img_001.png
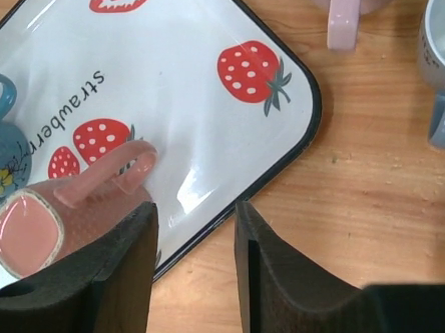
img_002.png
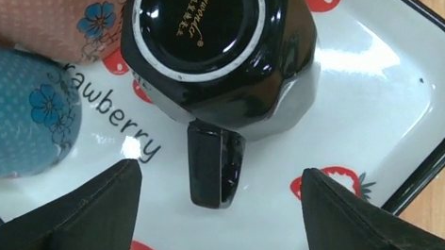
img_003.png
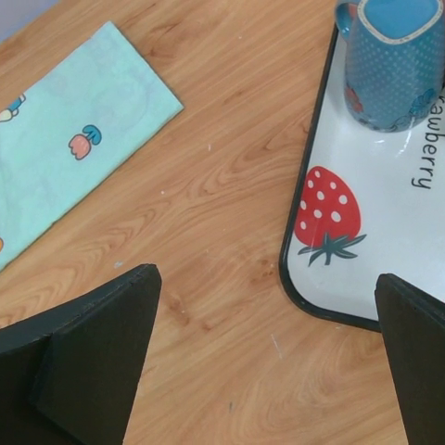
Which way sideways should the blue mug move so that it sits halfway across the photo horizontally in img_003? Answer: Left.
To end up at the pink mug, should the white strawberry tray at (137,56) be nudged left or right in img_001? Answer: Left.
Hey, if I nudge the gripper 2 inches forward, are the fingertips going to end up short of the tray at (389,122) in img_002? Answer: Yes.
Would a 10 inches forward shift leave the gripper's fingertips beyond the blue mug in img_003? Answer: Yes.
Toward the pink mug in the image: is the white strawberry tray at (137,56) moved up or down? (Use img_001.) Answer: Down.
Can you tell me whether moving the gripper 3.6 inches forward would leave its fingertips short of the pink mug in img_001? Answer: No.
